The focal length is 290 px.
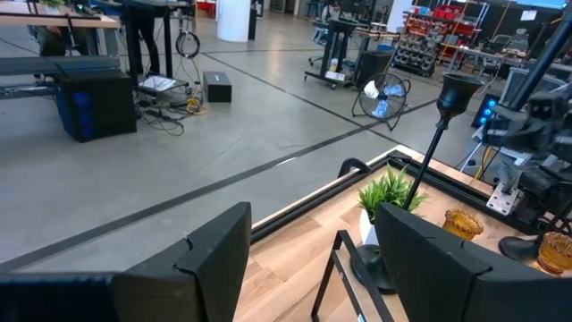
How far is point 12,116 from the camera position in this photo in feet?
8.426

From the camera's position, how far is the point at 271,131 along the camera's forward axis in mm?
3081

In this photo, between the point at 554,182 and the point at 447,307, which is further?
the point at 554,182

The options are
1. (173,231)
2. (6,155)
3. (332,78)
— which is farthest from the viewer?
(332,78)

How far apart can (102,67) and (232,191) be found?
1594 mm

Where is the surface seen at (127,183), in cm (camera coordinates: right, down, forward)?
(-114.3, 13.9, 204.4)

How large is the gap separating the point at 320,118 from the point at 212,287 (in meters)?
3.554

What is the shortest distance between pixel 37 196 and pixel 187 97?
1.990m

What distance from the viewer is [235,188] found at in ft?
7.164

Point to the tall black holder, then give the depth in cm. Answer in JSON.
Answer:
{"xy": [454, 95], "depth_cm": 24.5}

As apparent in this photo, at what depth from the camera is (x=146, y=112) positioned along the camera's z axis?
301.5 cm

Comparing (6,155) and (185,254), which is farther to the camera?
(6,155)

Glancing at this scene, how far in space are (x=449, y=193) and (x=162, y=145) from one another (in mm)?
2343

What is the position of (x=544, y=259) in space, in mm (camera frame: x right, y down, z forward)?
(281, 105, 314)

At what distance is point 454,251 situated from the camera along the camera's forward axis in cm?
6.8

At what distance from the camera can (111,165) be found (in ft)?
7.210

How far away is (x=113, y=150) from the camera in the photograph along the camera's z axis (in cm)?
236.4

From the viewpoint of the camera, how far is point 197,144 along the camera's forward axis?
2.654 metres
